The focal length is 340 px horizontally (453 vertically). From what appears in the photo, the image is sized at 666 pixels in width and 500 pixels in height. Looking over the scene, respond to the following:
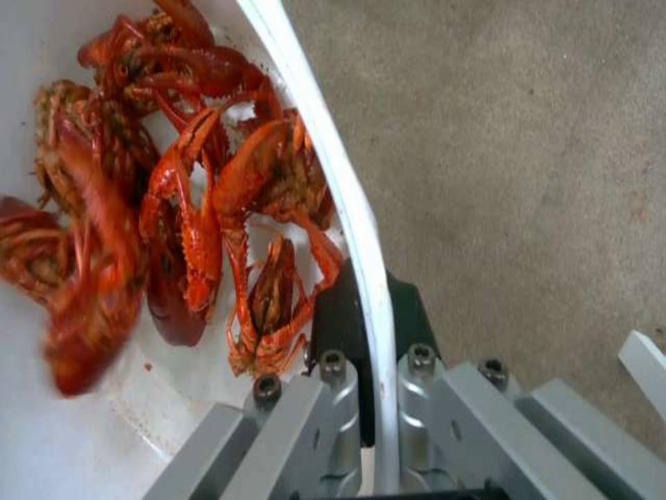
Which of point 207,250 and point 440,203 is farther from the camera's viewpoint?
point 440,203

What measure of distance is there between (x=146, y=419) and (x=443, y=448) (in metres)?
0.20

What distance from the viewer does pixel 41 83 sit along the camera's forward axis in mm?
171

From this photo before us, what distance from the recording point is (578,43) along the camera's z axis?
1.867ft

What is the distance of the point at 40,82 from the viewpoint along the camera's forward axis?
0.17 m

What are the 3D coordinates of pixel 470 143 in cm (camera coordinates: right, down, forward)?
(26.4, -15.5, 63.9)

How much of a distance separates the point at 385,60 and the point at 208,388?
590 mm

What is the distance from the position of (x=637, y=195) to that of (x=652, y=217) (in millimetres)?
39

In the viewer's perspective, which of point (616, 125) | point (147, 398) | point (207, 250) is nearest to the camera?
point (207, 250)

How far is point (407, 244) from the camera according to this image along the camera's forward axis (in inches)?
27.68

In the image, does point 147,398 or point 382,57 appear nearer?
point 147,398

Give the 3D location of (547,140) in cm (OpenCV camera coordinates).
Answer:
(39.0, -15.1, 60.3)

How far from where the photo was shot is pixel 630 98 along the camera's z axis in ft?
1.86

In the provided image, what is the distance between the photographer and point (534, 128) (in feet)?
1.99

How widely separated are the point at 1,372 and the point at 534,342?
2.497ft

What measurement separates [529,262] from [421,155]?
257mm

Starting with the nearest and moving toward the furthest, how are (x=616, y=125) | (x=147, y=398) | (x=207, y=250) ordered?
(x=207, y=250), (x=147, y=398), (x=616, y=125)

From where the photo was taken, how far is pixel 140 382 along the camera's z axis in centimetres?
21.0

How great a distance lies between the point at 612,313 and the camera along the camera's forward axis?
2.025 ft

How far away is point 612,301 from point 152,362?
0.75 m

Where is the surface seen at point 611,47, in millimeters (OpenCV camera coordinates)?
(469, -258, 558)

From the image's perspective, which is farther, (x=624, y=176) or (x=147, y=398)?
(x=624, y=176)

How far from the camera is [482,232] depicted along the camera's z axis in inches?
25.90
